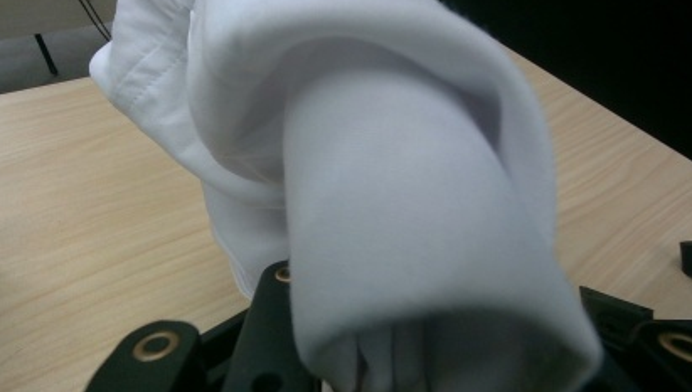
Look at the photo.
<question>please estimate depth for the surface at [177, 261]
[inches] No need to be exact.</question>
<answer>9</answer>
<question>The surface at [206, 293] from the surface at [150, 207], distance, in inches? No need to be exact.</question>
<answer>3</answer>
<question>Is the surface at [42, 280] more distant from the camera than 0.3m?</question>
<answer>No</answer>
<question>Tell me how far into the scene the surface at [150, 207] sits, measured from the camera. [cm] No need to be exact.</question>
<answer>26</answer>
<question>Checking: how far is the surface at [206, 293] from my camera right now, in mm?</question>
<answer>218</answer>
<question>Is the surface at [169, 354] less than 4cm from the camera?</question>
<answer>No</answer>
